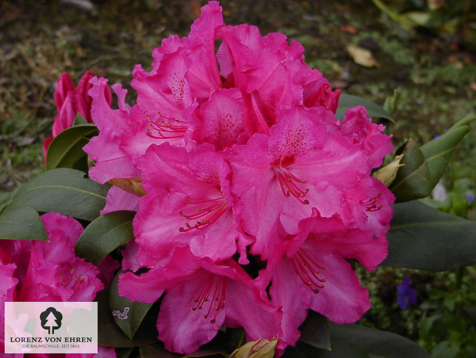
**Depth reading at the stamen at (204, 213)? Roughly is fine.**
37 cm from the camera.

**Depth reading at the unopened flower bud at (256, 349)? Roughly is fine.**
36 cm from the camera.

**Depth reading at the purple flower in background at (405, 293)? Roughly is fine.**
61 cm from the camera.

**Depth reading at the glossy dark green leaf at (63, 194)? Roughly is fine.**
42 cm from the camera.

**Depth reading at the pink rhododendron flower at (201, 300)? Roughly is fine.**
38 cm from the camera.

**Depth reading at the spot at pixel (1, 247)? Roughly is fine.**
38 cm from the camera.

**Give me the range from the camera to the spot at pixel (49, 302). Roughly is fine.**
Roughly 37 cm.

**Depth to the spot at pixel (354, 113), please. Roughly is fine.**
39 cm.

